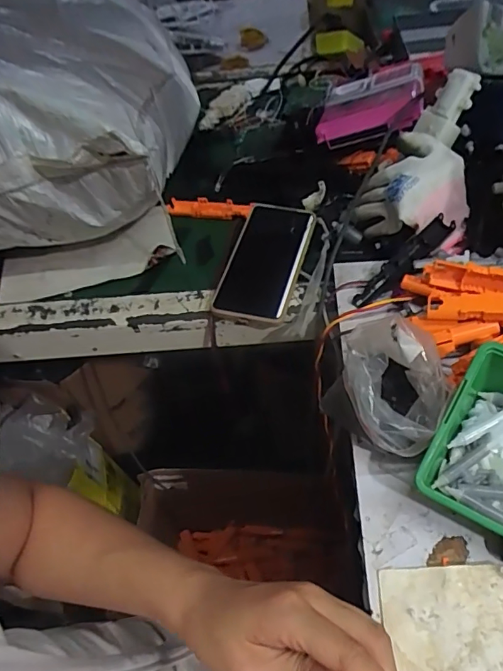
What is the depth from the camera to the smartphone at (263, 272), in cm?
54.2
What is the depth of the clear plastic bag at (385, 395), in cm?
37.9
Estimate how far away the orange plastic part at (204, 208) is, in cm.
63.1
